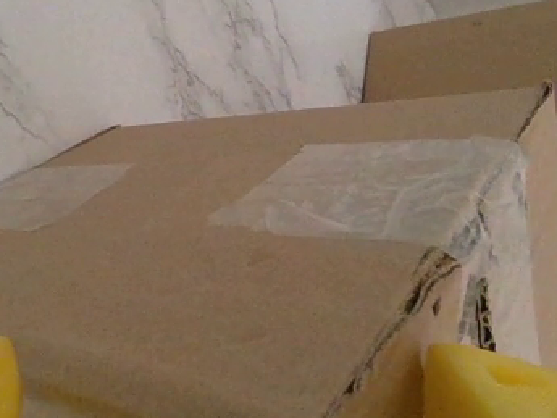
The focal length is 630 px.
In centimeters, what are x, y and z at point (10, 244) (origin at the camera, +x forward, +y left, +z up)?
(14.9, 6.5, -0.9)

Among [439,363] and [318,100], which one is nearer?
[439,363]

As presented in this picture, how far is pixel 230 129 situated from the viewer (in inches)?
7.59

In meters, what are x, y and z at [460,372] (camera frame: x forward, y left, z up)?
(0.085, -0.023, -0.021)

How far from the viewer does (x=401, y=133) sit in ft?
0.495

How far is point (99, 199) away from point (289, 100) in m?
0.226

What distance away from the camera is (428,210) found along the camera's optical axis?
0.112 metres

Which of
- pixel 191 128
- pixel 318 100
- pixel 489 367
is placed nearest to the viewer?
pixel 489 367

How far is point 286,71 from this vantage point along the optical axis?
370 mm

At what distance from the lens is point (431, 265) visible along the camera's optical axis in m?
0.098

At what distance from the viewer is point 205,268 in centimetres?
11.1

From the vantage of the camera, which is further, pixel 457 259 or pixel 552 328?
pixel 552 328

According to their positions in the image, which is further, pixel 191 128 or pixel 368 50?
pixel 368 50

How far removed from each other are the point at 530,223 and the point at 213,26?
8.44 inches

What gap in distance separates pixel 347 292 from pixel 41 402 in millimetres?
48

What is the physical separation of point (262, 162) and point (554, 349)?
85 millimetres

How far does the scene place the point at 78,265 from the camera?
12.7cm

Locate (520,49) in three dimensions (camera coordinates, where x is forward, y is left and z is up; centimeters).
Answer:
(39.6, -14.7, 9.8)

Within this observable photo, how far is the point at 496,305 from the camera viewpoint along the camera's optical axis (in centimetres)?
12.2

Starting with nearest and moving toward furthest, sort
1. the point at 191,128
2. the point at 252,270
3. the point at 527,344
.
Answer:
the point at 252,270 < the point at 527,344 < the point at 191,128

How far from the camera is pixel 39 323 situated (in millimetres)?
108

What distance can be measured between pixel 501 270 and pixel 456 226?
0.074 feet

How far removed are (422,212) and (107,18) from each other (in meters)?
0.187
